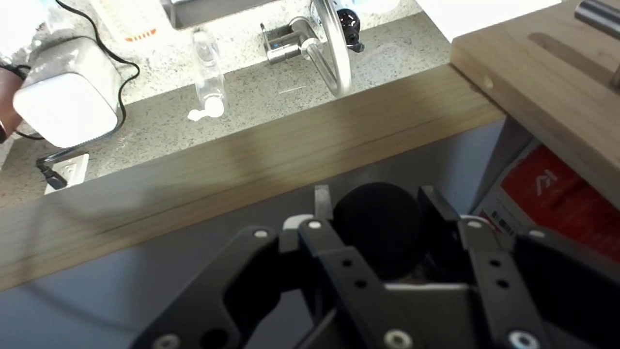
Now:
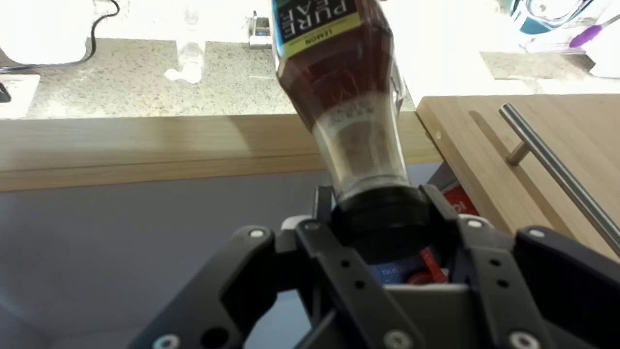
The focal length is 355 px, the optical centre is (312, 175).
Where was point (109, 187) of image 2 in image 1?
[69, 271]
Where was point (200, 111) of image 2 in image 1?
hidden
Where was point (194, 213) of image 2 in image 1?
[190, 272]
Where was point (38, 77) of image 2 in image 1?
[87, 156]
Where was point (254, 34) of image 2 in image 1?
[269, 48]
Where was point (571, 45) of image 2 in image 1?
out of view
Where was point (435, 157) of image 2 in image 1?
[492, 115]
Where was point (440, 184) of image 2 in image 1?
[511, 152]
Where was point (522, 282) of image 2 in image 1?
on the gripper
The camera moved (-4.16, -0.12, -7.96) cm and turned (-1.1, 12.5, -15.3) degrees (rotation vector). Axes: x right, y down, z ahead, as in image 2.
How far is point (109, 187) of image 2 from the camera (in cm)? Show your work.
Same point in image 1: (69, 271)
Lens distortion: small
Without the rotation = (69, 271) rotated by (1.1, -12.5, 15.3) degrees = (-87, 190)
Disparity in x = -87 - 109 = -196 px
Pixels from centre = -87 - 312 = -399 px
Depth = (focal length * move right - pixels from centre * move ahead) / disparity = (355 * (-4.16) - (-399) * (-7.96)) / (-196) = (-1476.8 - 3176.04) / (-196) = -4652.84 / (-196) = 23.7 cm
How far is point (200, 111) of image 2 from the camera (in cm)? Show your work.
Same point in image 1: hidden, so can't triangulate
Depth by eye ≈ 69.6 cm
